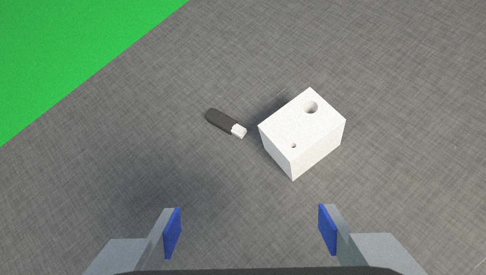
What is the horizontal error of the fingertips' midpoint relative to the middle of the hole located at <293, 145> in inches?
approx. 3 inches

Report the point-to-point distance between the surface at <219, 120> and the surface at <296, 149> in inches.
approx. 5 inches

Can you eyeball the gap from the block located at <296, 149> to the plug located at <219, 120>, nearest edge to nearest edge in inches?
approx. 1 inch

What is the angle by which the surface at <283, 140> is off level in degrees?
approx. 0 degrees

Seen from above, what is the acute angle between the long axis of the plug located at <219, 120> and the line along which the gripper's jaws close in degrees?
approx. 37 degrees

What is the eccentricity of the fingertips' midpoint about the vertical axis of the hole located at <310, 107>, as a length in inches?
approx. 5 inches

